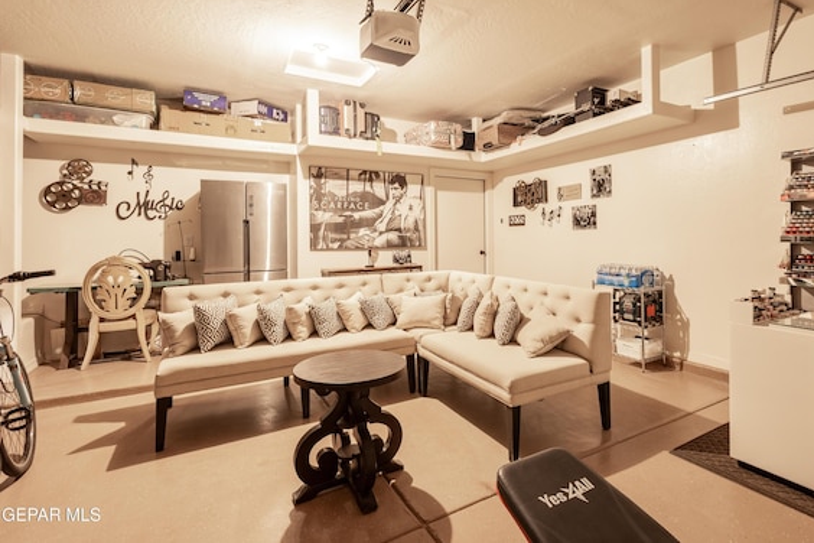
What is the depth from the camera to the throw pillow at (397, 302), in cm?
370.7
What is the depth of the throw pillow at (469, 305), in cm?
342.4
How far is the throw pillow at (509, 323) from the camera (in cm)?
299.7
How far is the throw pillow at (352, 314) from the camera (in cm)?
342.7
